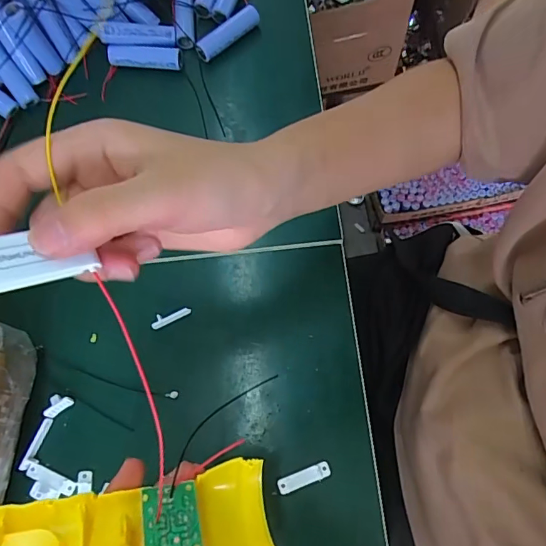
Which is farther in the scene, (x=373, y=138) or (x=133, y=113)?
(x=133, y=113)

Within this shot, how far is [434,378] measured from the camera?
0.37 metres

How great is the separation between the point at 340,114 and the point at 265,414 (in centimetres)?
21.5

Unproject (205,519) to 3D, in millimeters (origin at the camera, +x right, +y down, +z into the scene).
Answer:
(-34, 123, 231)

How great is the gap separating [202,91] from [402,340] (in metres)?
0.30

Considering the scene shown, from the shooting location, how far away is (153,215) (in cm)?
18.0

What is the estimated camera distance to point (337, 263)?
0.37 meters

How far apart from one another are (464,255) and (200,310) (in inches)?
10.05

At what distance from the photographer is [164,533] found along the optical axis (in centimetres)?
21.3

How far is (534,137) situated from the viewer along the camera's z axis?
267mm

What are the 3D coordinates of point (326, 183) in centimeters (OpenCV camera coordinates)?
(2.9, -4.9, 25.3)

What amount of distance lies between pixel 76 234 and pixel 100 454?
0.22 metres

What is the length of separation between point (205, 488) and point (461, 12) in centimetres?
122.4

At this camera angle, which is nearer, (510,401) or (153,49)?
(510,401)

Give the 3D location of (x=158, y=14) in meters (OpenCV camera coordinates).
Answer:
(-0.104, -0.235, 0.419)

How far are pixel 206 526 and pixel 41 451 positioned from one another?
0.17m

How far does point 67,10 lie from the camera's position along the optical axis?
39.1cm

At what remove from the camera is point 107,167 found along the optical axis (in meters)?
0.19

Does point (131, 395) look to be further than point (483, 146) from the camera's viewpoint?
Yes

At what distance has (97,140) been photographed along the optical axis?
0.614ft

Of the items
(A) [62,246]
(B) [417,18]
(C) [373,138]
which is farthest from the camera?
(B) [417,18]

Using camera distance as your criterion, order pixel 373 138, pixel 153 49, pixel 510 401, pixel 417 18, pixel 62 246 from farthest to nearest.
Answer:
pixel 417 18 > pixel 153 49 > pixel 510 401 > pixel 373 138 > pixel 62 246

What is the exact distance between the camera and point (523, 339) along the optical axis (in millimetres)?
306
